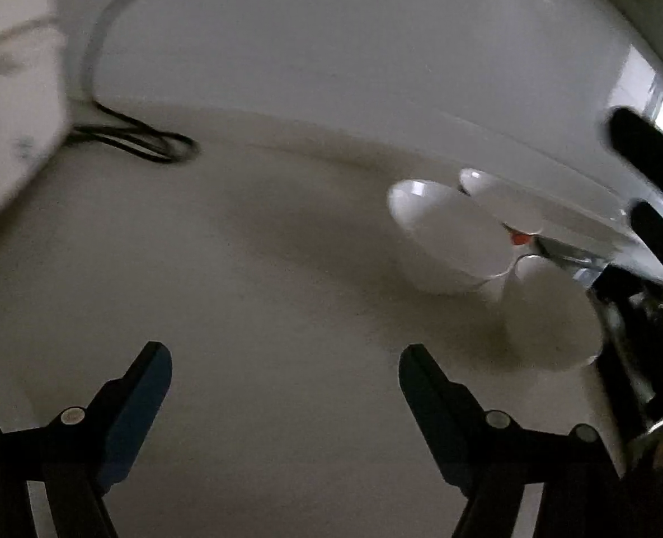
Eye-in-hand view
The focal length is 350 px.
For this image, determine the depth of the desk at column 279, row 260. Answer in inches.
10.2
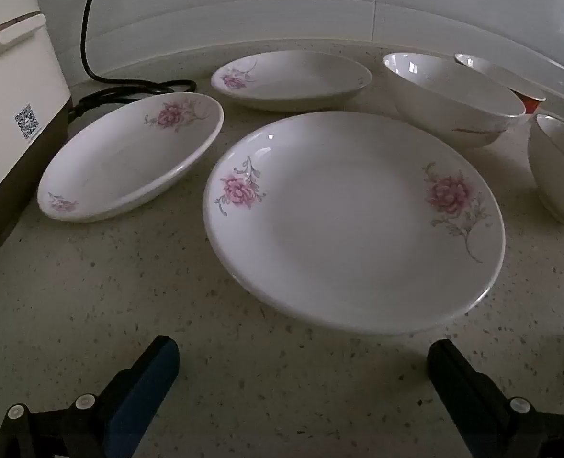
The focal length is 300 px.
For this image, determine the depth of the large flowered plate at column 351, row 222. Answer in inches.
6.1
